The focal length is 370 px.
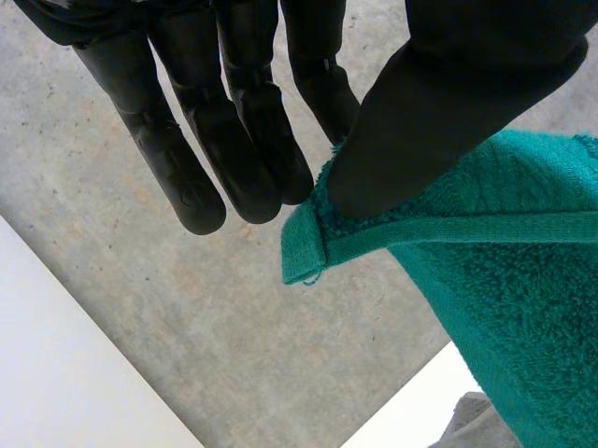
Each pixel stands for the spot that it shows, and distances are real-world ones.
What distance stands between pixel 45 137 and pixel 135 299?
14.07 inches

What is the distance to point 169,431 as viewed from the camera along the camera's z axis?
0.62 meters

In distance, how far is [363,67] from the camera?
0.71 metres

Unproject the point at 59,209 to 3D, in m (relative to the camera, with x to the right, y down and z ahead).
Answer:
(-0.457, -0.034, 0.691)

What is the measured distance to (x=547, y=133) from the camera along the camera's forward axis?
27.65 inches

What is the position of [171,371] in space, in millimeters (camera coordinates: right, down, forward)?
(-238, 269, 675)

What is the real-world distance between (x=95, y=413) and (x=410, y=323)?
53.1 cm

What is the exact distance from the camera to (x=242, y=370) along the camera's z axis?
2.214ft

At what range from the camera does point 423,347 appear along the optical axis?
0.68 m

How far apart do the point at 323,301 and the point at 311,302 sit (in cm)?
2.3

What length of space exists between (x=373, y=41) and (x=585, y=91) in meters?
0.42

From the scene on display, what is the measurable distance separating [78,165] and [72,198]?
64 millimetres

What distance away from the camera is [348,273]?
0.69 meters

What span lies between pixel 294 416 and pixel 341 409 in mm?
87

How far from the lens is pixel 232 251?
68.6 cm

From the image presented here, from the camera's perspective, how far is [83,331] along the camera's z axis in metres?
0.63

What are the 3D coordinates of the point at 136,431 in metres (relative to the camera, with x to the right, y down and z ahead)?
(-0.250, 0.315, 0.558)

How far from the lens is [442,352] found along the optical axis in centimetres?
66.4
